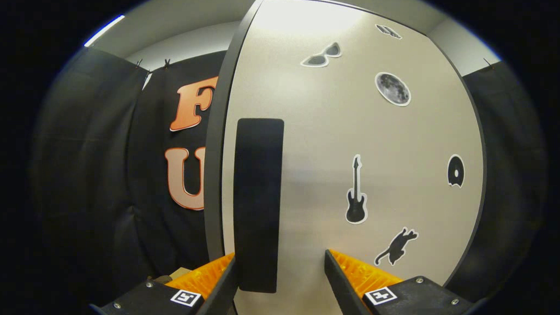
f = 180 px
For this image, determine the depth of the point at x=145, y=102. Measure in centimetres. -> about 75.6 centimetres
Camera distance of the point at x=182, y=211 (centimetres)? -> about 67.3 centimetres
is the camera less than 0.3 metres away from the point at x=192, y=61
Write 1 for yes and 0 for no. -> 0
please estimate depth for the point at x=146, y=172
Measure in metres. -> about 0.695 metres
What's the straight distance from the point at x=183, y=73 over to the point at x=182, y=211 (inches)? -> about 32.3 inches
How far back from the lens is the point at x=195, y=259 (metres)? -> about 0.628 metres
